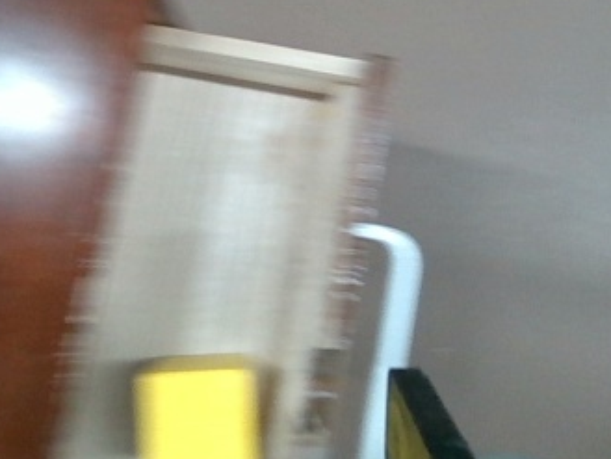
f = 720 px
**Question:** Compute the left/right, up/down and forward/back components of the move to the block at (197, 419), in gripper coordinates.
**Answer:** Left by 1 millimeter; down by 96 millimeters; forward by 183 millimeters

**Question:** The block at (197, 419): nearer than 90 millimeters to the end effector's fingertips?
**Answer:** No

